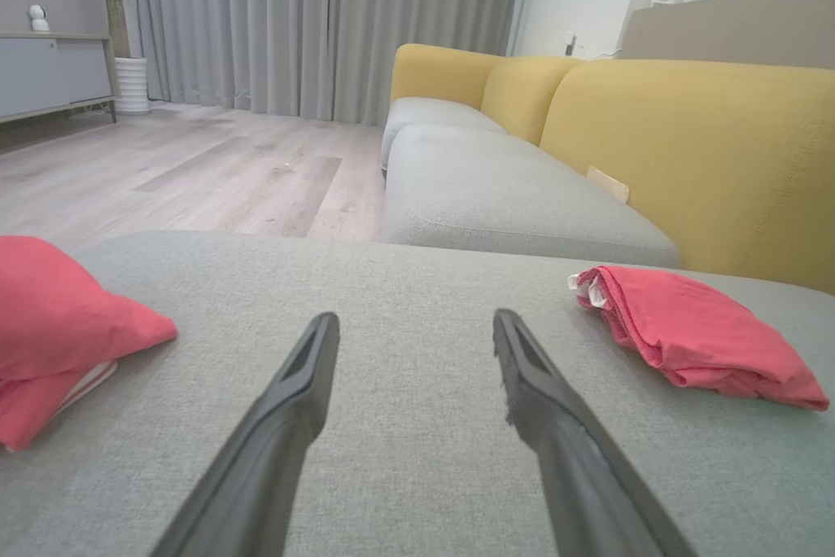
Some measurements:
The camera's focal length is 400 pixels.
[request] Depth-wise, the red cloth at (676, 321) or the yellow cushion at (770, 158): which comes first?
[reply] the red cloth
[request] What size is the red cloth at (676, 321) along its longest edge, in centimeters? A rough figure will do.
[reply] 20 cm
